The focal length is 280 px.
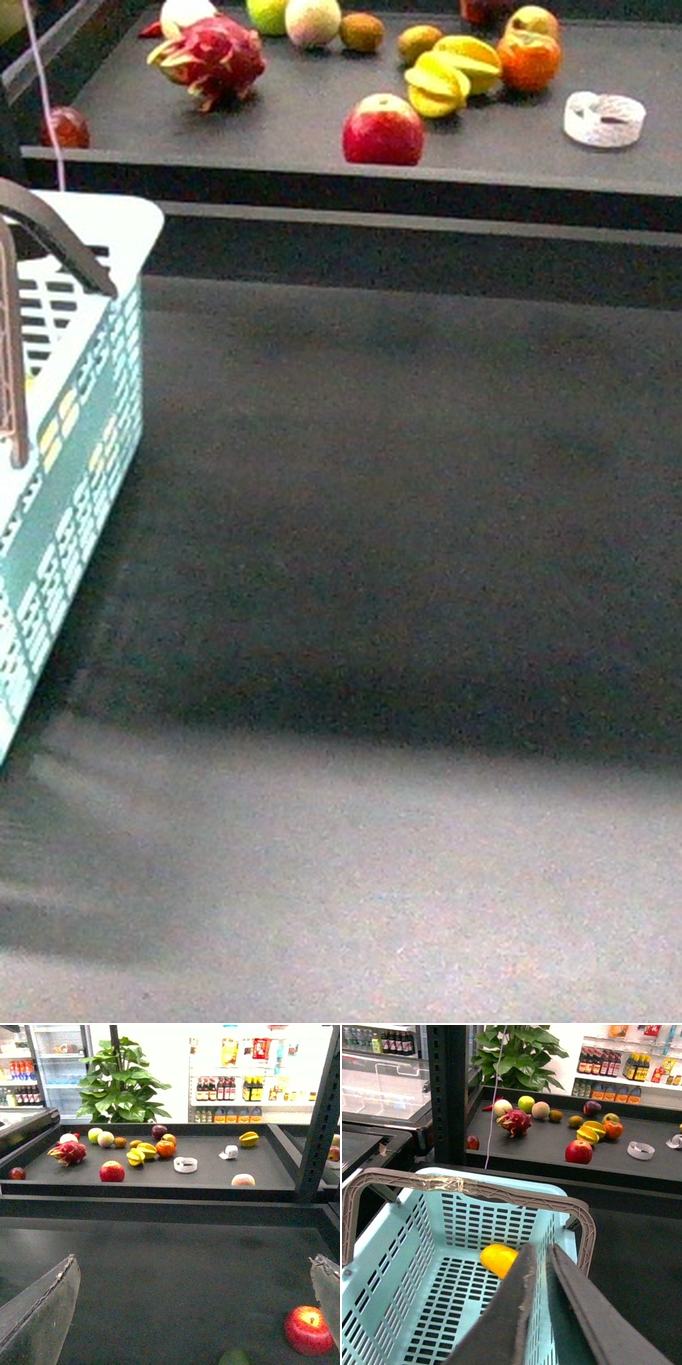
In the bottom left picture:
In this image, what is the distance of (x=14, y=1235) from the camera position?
80.2 cm

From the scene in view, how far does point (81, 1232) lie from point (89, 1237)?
36 millimetres

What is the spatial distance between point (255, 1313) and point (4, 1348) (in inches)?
23.33

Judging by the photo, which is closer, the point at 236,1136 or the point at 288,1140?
the point at 288,1140

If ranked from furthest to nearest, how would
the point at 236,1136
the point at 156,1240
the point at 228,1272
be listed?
the point at 236,1136 → the point at 156,1240 → the point at 228,1272

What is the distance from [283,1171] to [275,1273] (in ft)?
1.922

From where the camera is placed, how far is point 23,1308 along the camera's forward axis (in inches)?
2.79

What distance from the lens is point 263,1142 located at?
4.690 feet

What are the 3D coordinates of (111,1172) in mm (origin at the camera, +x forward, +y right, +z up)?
(1030, -215, 80)

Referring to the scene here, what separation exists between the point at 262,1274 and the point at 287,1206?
222 millimetres

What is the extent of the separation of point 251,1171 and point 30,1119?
41.84 inches

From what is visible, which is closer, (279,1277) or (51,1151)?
(279,1277)

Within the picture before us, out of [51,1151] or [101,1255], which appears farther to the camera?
[51,1151]

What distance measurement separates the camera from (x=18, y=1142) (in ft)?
4.158

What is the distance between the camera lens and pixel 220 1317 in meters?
0.569

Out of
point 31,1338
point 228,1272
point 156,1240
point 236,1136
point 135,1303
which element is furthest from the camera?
point 236,1136

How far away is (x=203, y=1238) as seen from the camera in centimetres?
78.5

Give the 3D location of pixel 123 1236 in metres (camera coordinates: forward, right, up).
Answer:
(0.798, -0.133, -0.117)

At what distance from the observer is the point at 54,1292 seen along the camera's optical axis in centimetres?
8.0

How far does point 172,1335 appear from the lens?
53.7 cm

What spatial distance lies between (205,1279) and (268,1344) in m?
0.188

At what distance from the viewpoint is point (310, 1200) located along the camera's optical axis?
839mm

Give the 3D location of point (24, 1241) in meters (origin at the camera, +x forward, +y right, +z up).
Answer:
(0.782, -0.407, -0.130)
